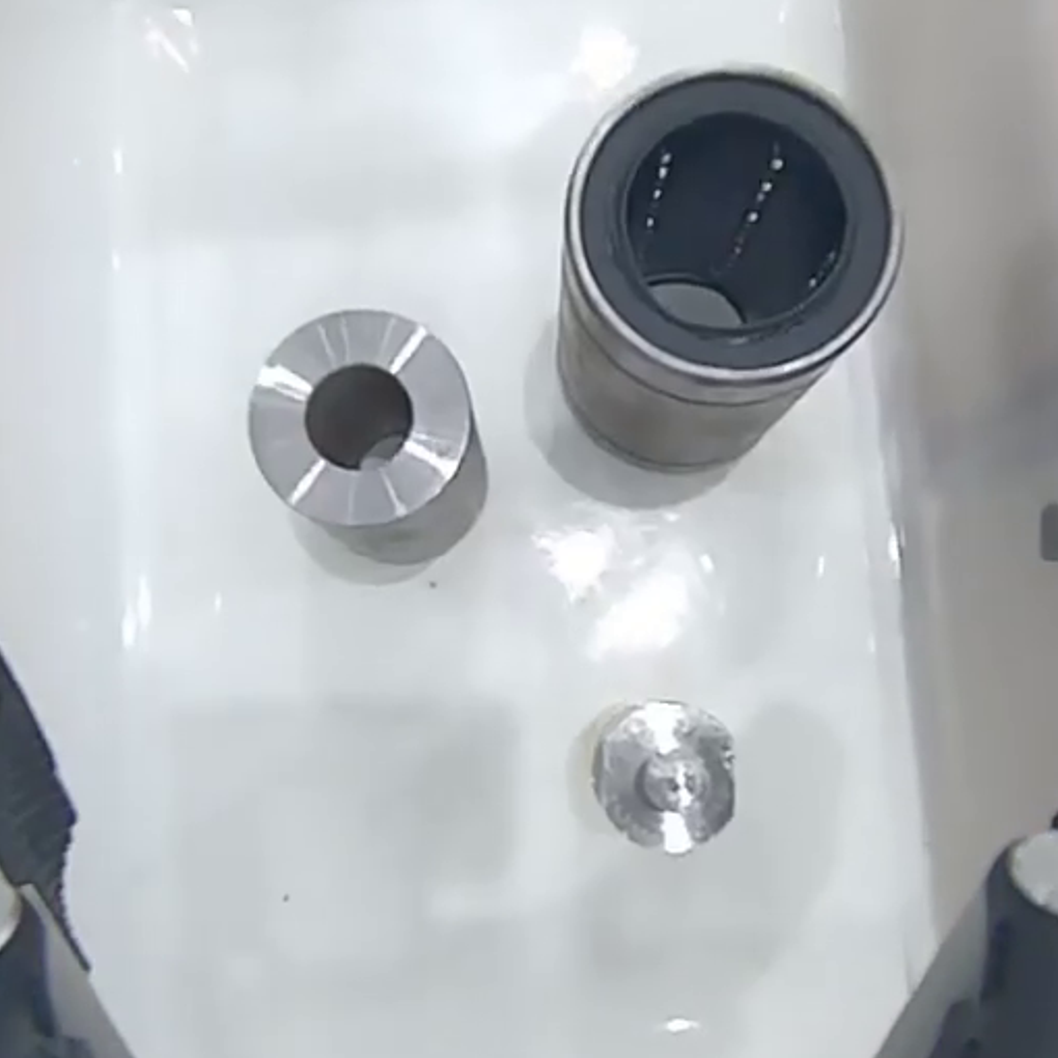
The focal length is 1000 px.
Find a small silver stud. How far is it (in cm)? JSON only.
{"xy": [664, 770], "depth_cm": 16.7}
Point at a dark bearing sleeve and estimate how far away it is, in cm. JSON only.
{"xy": [731, 266], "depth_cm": 19.0}
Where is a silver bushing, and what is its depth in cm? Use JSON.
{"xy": [357, 430], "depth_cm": 17.8}
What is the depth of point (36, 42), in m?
0.224
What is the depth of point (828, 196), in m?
0.154
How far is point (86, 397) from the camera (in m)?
0.217
